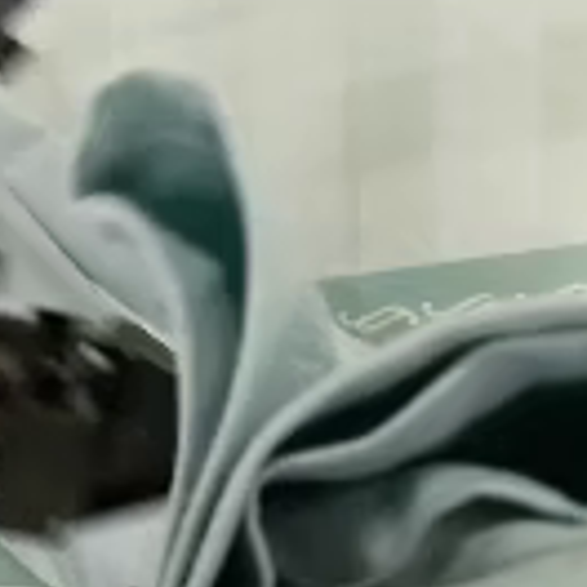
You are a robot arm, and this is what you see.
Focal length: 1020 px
Operator: Depth estimate for point x=55, y=55, please. Measure in millimetres. Roughly is fine.
Robot: 517mm
Operator: What is the direct line distance between point x=518, y=260 and point x=55, y=55 in millimetres? Roughly is fine.
Robot: 256mm
Operator: camera to point x=371, y=171 distance pls
Measure in millimetres. Roughly is fine.
Robot: 434mm
